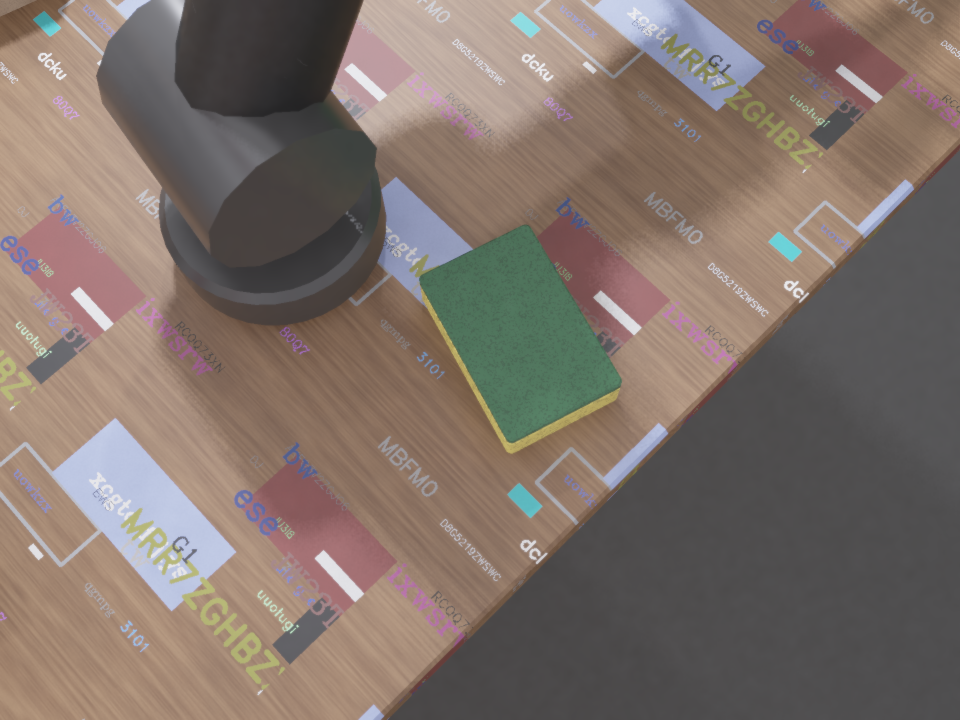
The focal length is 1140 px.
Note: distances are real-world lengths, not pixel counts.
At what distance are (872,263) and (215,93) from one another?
101.2 cm

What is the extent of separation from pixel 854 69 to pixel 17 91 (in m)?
0.436

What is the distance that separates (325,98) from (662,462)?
2.732 feet

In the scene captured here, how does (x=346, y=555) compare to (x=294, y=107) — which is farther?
(x=346, y=555)

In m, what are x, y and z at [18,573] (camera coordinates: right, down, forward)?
(-0.208, 0.096, 0.515)

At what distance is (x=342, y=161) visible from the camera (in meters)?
0.460

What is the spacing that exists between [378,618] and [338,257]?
0.164m

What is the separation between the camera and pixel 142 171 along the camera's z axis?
0.580 meters

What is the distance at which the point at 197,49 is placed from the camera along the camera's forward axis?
0.417 m

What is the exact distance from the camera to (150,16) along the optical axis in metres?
0.445

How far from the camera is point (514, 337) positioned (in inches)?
20.51

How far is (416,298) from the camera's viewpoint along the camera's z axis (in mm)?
555

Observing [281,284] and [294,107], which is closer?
[294,107]

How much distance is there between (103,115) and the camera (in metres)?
0.591

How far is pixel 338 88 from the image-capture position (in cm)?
59.4

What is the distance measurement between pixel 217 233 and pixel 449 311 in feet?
0.403

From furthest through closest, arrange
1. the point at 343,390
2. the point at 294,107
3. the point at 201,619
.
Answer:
1. the point at 343,390
2. the point at 201,619
3. the point at 294,107

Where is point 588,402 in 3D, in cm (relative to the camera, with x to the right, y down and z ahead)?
(4.9, 1.9, 51.2)

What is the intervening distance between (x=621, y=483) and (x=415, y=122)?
0.211m

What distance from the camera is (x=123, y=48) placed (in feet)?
1.471

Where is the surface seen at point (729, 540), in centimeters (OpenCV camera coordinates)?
(25.9, 18.7, 118.4)

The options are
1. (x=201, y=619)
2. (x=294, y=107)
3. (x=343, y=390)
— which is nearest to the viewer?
(x=294, y=107)

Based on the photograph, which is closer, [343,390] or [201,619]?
[201,619]
